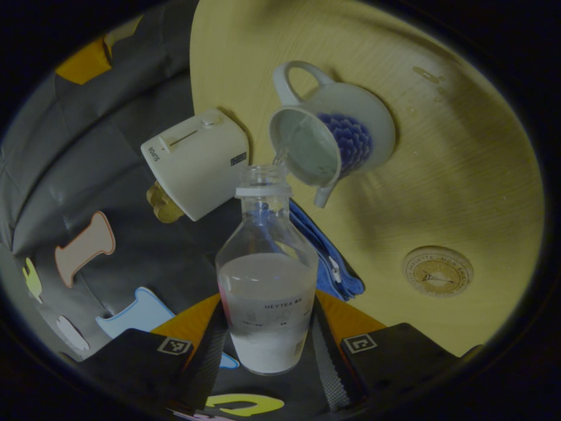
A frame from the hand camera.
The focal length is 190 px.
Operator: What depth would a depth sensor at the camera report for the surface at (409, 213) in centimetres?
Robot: 16.7 centimetres.
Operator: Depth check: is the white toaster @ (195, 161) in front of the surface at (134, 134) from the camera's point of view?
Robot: Yes.
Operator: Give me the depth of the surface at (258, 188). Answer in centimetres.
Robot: 9.4 centimetres.
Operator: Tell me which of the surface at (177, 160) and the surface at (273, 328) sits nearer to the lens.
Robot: The surface at (273, 328).
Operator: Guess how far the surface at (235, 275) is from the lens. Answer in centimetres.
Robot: 8.9 centimetres.
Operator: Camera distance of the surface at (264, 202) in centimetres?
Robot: 9.7 centimetres.
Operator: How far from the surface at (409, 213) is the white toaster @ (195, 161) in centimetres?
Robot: 27.0 centimetres.
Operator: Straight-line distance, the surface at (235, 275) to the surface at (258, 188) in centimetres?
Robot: 5.3 centimetres.
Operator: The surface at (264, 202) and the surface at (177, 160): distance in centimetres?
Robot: 18.2 centimetres.
